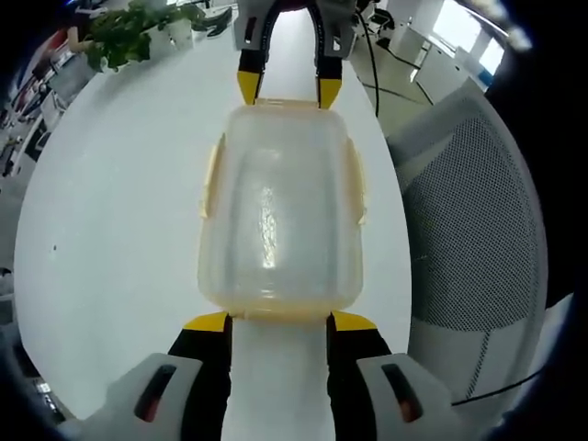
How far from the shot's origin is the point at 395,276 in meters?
0.191

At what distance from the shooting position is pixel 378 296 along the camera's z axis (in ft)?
0.602

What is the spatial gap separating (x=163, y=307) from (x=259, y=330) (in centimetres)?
10.8

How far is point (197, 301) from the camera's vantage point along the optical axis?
0.171m

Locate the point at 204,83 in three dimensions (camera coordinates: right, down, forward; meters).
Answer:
(-0.162, -0.268, 0.278)

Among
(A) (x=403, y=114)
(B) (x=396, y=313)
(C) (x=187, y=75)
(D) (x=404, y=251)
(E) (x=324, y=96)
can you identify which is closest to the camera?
(E) (x=324, y=96)

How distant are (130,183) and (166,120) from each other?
0.121 metres

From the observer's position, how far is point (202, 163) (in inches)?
8.63

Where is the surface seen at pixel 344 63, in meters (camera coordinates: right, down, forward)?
(0.134, -0.374, 0.331)

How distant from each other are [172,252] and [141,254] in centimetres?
4.8

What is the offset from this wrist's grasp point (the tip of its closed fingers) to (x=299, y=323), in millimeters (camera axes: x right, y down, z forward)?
(13, 48, 47)

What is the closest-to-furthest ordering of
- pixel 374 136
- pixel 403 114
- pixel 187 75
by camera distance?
pixel 374 136 → pixel 187 75 → pixel 403 114

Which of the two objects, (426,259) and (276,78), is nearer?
(426,259)

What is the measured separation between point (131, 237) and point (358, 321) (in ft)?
0.834

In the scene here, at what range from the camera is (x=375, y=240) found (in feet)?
0.665

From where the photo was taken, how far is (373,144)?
0.248 metres

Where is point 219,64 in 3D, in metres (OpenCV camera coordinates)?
(-0.153, -0.349, 0.305)

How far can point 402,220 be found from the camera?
21.3cm

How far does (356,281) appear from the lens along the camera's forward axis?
18.6 centimetres

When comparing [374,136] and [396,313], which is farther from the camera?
[374,136]

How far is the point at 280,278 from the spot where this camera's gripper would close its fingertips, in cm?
3.5

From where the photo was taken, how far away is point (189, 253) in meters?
0.186

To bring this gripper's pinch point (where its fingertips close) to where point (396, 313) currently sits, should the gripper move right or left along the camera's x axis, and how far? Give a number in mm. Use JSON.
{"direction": "right", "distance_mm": 124}

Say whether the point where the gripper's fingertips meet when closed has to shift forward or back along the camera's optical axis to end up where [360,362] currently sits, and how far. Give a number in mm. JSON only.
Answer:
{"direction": "back", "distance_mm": 69}

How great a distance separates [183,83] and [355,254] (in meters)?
0.439

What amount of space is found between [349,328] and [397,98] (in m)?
2.144

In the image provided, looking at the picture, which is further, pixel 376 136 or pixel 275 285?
pixel 376 136
